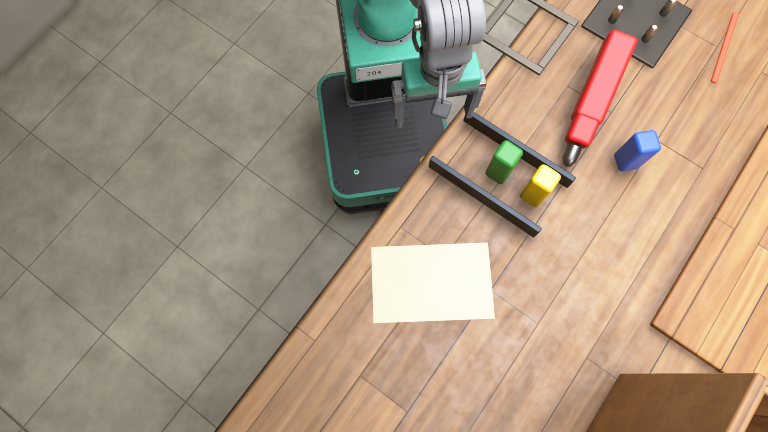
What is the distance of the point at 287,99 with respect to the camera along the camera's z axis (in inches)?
93.32

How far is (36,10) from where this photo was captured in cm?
237.5

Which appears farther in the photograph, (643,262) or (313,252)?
(313,252)

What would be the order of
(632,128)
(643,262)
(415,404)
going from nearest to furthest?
(415,404) → (643,262) → (632,128)

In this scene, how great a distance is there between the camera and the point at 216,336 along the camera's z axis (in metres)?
2.10

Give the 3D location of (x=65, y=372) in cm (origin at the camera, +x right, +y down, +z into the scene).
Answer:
(-119.3, 58.6, 206.1)

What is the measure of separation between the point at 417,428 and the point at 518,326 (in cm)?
32.2

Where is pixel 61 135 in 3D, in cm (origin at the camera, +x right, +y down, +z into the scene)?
(-136.6, -34.1, 233.0)

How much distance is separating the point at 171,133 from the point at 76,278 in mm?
690

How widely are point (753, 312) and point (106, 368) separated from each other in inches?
81.85

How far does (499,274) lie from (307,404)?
529mm

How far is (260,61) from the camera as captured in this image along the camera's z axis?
242.3 centimetres

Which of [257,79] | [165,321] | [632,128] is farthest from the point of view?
[257,79]

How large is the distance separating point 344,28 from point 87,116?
156.4cm

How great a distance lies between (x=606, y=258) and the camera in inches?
51.42

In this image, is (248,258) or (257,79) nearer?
(248,258)

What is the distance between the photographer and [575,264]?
1.30 meters

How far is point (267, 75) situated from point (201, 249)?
80.7 cm

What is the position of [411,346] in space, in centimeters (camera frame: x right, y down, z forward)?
(6.3, 29.7, 125.2)

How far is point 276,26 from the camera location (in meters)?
2.47

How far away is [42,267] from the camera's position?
7.127 feet

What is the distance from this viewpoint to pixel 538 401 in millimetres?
1218

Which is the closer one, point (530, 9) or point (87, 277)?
point (87, 277)
